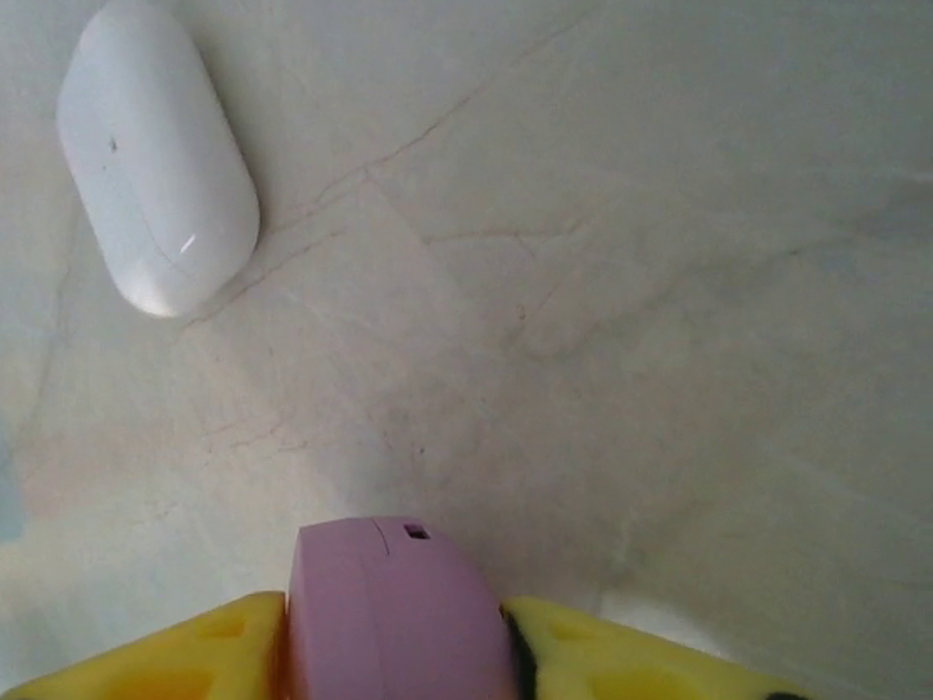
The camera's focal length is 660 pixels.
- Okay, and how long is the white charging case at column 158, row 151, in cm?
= 5.9
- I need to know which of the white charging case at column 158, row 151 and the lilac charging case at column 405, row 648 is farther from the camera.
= white charging case
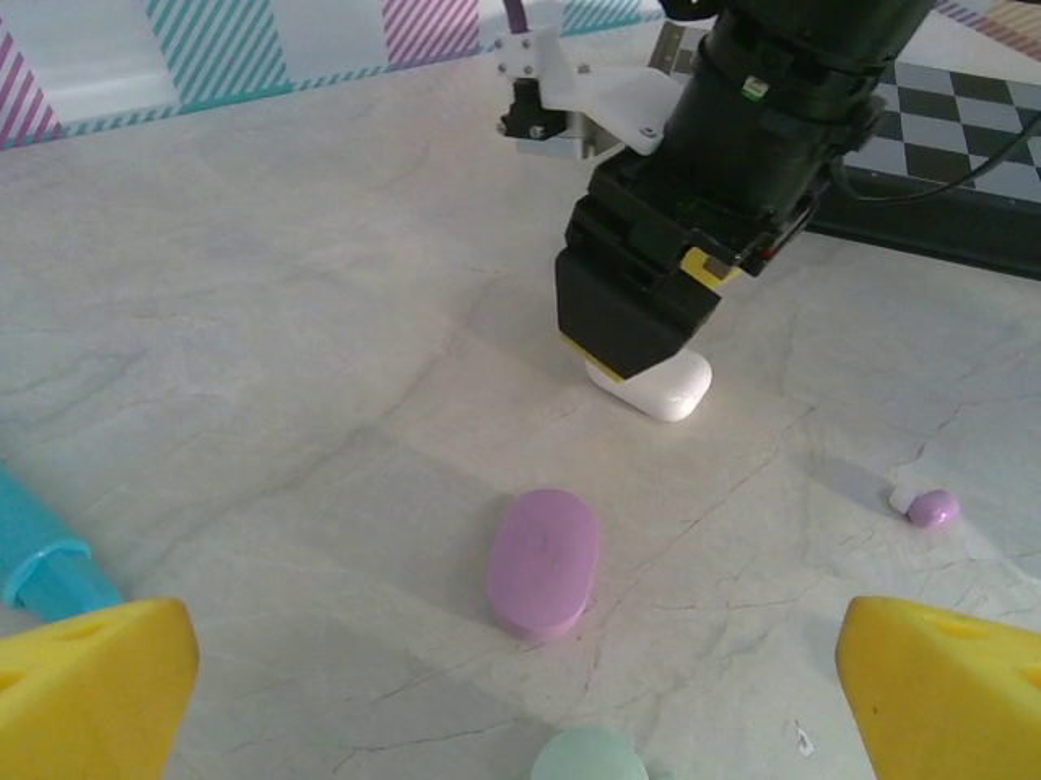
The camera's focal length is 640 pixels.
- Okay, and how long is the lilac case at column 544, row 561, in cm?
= 5.9
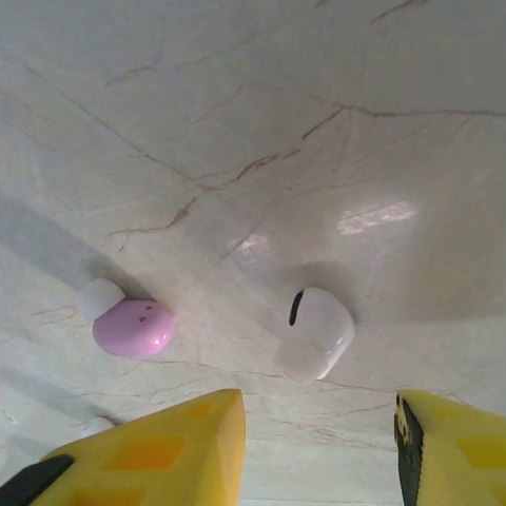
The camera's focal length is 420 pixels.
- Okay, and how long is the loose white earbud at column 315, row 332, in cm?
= 2.4
